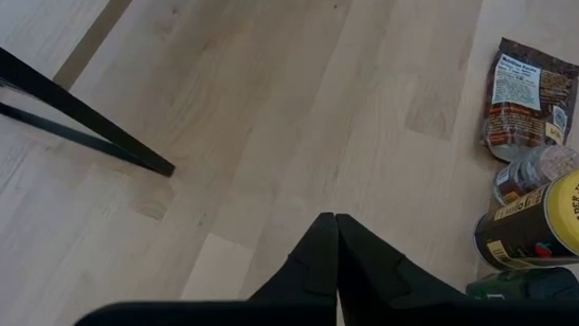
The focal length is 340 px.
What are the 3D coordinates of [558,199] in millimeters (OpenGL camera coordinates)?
(142, -19, -172)

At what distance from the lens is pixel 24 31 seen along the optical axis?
1.274 feet

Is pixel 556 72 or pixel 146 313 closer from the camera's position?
pixel 146 313

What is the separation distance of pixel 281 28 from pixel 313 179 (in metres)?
0.17

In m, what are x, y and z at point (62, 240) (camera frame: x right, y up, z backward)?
(-0.194, -0.067, -0.300)

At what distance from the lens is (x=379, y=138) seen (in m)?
0.31

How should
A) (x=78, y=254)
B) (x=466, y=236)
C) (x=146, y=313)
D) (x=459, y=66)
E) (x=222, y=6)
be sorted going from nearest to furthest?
1. (x=146, y=313)
2. (x=466, y=236)
3. (x=78, y=254)
4. (x=459, y=66)
5. (x=222, y=6)

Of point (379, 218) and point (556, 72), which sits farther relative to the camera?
point (556, 72)

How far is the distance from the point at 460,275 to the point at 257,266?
0.529 feet

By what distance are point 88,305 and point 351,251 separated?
0.924 feet

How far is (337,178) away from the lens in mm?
297

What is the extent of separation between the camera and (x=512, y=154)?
0.903 ft

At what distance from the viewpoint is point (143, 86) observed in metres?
0.35

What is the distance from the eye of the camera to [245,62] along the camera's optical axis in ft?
1.15

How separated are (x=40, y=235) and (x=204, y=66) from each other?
21.2cm

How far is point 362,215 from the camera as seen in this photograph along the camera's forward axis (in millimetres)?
283

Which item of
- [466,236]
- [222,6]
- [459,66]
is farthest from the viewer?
[222,6]

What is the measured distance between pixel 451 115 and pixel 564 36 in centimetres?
15.2

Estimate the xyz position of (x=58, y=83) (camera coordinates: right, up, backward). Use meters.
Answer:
(-0.117, 0.041, -0.180)

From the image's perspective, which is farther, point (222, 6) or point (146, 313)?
point (222, 6)

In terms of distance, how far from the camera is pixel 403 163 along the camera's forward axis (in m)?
0.30

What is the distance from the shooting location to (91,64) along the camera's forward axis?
36.6 centimetres
